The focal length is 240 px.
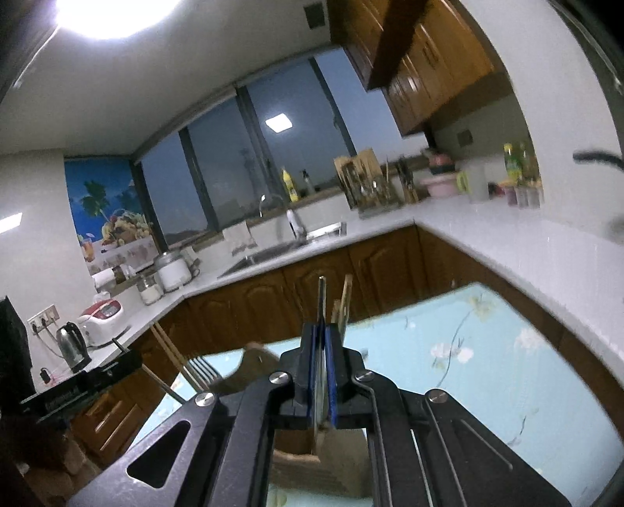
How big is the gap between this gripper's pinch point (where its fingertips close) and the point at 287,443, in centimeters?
11.7

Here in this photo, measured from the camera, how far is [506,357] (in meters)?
0.256

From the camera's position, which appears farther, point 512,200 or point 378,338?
point 512,200

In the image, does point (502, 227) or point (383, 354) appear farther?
point (502, 227)

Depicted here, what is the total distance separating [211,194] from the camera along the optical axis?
1.964m

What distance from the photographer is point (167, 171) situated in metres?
1.924

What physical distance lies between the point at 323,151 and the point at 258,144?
55.4cm

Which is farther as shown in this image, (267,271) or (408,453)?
(267,271)

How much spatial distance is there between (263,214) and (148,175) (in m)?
1.495

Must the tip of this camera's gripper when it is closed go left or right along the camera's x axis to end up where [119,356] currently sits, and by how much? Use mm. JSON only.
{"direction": "left", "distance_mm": 164}

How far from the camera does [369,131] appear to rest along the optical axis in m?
1.647

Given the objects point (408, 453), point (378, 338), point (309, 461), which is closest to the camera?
point (408, 453)

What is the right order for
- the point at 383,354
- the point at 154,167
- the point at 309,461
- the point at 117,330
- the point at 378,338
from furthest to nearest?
the point at 154,167, the point at 117,330, the point at 378,338, the point at 383,354, the point at 309,461

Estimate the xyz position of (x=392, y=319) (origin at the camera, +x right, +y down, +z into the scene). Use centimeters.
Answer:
(15.9, 11.2, 48.2)

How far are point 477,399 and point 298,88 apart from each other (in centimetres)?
222.4

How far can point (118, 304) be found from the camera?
0.989 meters

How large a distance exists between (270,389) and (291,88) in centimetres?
221.7

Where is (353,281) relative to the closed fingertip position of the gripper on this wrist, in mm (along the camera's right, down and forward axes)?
(192, 41, 1117)

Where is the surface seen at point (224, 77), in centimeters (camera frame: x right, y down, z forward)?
(-77.4, -158.4, 142.0)

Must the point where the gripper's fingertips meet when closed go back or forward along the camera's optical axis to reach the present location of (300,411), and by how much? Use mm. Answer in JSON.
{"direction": "back", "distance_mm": 64}

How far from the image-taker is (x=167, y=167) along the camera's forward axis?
1914 millimetres

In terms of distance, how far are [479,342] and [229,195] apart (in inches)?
81.70

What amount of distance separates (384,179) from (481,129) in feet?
2.373

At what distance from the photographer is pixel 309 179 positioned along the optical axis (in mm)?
1705

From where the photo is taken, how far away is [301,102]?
1.663 m

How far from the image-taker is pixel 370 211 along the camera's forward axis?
1.526 meters

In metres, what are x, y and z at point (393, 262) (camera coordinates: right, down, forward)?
(0.393, -0.022, 1.195)
